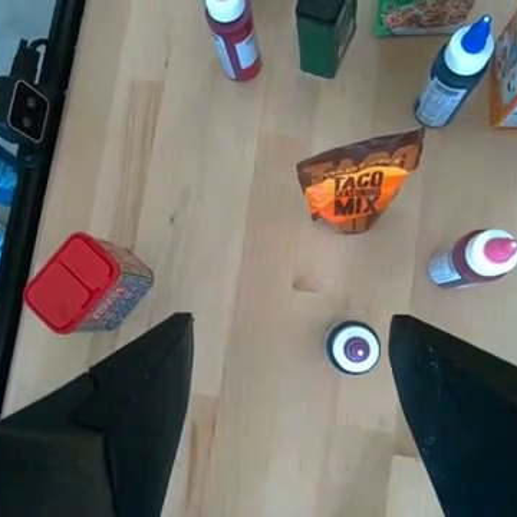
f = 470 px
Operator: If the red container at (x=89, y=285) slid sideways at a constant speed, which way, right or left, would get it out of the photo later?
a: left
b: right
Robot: b: right
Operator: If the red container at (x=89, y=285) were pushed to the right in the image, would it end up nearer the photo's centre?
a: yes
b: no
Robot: a: yes
